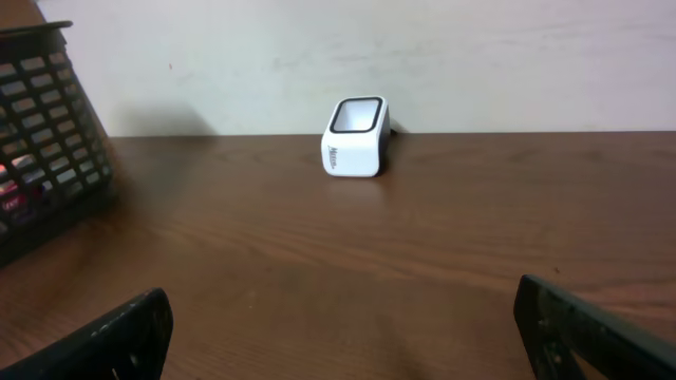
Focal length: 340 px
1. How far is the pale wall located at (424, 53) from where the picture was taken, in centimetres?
Around 54.5 centimeters.
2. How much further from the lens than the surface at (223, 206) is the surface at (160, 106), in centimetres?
Around 32.6 centimeters.
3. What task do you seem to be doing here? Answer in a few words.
Probably reaching for the white device
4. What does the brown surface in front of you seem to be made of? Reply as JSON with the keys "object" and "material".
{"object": "brown surface", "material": "wood or wood-effect laminate"}
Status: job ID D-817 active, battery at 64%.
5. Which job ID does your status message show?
The job ID shown is D-817.
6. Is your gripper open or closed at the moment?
My gripper is open.
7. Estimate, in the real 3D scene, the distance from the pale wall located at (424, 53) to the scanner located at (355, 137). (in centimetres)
Around 19.4 centimeters.
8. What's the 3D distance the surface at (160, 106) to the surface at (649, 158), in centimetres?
Around 93.2 centimeters.
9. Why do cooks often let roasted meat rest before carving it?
Resting helps the meat keep more of its juices when it is cut.
